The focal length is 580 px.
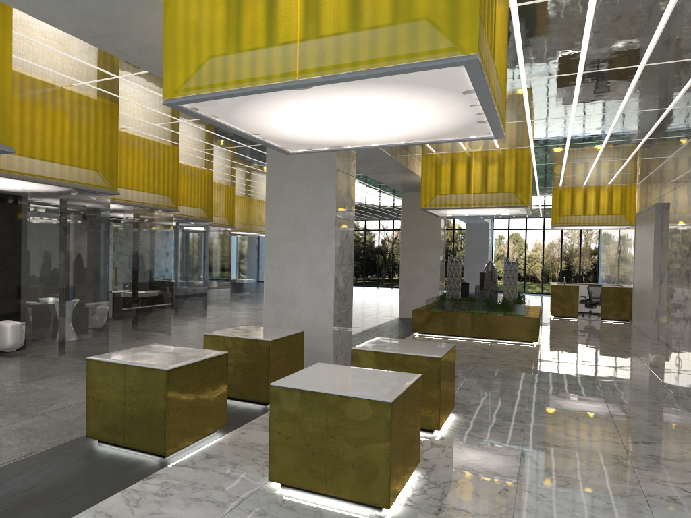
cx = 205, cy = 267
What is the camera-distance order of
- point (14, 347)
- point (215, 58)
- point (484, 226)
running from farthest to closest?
point (484, 226) → point (14, 347) → point (215, 58)

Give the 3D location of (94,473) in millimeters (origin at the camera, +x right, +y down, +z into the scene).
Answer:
(-1278, 2354, 6598)

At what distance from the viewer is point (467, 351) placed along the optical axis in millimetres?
15867

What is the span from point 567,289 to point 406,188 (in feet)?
30.7

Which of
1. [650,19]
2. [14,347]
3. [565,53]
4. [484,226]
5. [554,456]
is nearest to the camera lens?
[554,456]

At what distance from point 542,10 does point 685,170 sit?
12.3 metres

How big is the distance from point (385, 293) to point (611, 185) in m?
17.9

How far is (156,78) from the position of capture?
1107 centimetres

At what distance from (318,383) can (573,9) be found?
6.16 metres

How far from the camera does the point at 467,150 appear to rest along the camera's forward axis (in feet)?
58.8

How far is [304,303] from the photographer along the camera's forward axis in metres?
12.4

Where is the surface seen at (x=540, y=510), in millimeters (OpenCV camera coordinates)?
(3384, 2460, 5840)

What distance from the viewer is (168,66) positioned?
611 centimetres

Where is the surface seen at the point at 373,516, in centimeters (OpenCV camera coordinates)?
(163, 243, 562)

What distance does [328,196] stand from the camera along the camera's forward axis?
12.1 m

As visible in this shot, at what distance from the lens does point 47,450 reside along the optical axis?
24.0ft

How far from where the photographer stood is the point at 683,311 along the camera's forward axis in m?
15.9

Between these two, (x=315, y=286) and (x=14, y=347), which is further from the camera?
(x=14, y=347)

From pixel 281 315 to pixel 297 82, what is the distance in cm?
785

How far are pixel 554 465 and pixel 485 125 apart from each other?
428 cm

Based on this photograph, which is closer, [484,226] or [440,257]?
[440,257]

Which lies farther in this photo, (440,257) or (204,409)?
(440,257)

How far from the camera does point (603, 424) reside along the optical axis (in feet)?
29.5
